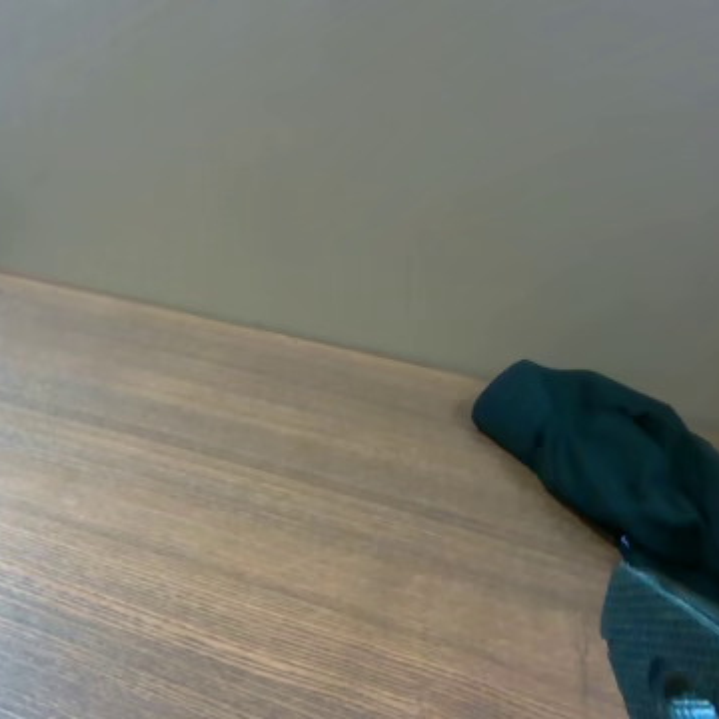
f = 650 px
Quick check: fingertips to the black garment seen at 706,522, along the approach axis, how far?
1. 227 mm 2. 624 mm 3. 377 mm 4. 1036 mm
1
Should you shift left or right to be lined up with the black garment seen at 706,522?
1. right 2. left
1
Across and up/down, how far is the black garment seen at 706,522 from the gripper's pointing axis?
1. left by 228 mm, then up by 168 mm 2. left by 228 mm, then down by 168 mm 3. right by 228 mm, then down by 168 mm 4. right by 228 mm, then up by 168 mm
3
